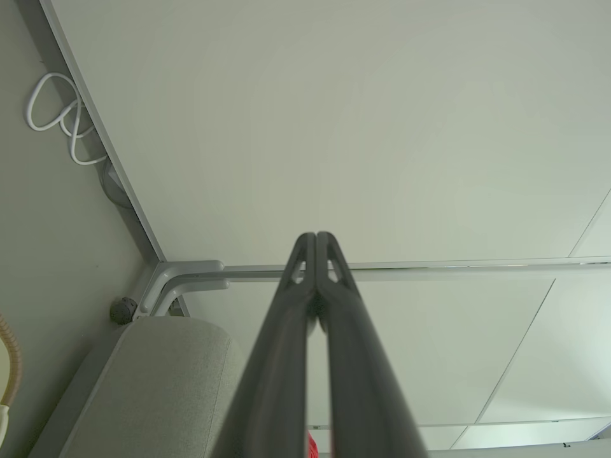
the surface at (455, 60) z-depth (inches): 22
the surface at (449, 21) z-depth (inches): 20
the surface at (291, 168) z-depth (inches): 28
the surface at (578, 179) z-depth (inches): 27
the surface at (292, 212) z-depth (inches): 30
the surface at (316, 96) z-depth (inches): 24
